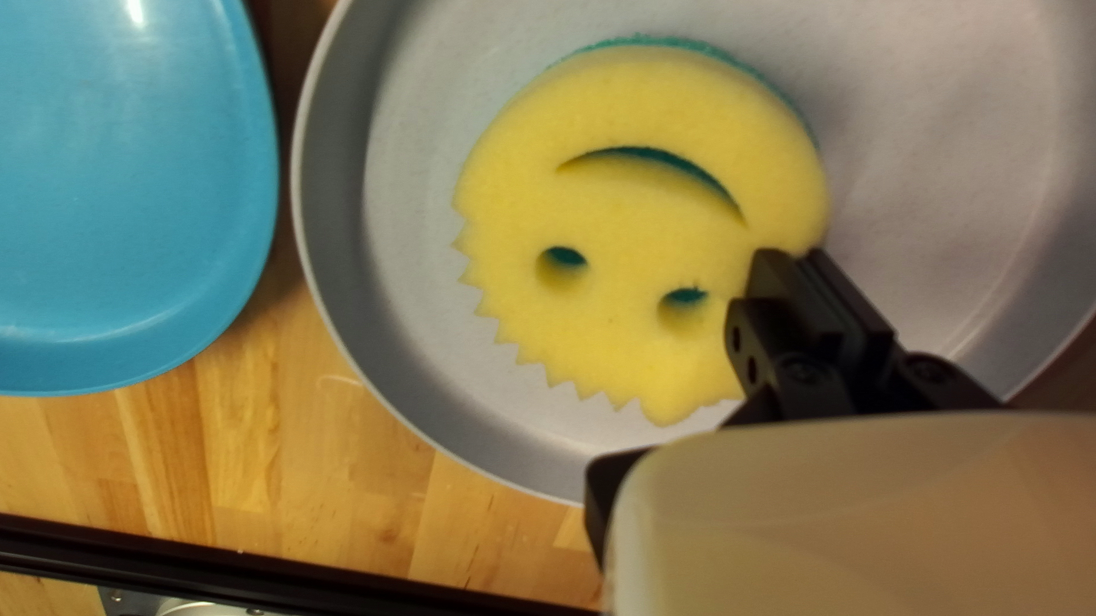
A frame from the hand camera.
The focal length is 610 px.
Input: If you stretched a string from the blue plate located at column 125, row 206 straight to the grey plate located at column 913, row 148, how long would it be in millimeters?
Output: About 256 millimetres
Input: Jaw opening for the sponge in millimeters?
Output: About 76 millimetres
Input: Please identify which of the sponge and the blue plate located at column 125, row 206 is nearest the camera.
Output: The sponge
